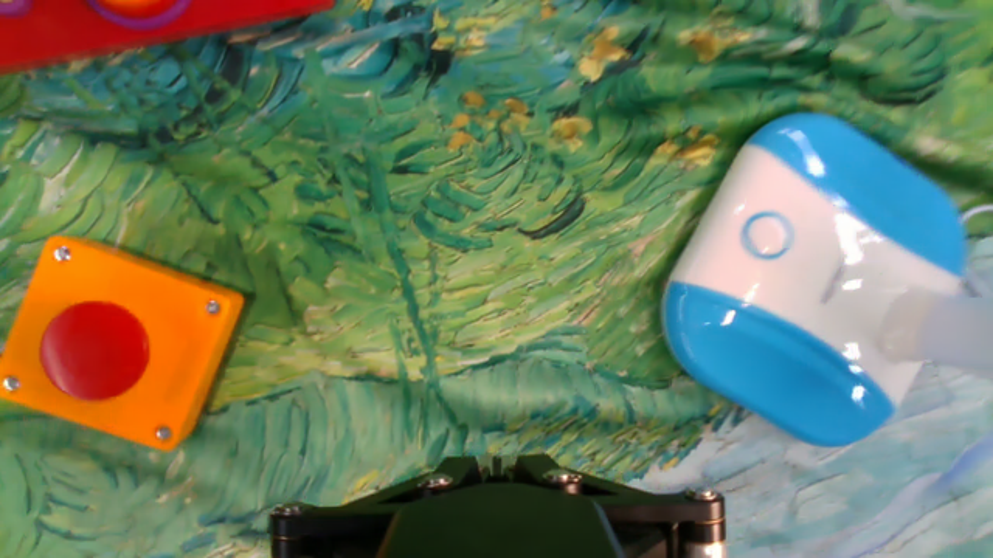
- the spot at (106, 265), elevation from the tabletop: 59 mm
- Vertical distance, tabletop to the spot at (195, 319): 59 mm
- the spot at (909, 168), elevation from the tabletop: 18 mm
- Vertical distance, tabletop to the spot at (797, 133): 19 mm
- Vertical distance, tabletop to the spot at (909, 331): 43 mm
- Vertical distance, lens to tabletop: 383 mm
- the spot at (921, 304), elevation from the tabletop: 43 mm
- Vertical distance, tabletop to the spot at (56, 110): 0 mm
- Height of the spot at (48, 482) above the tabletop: 0 mm
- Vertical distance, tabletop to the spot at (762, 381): 25 mm
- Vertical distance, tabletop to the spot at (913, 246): 29 mm
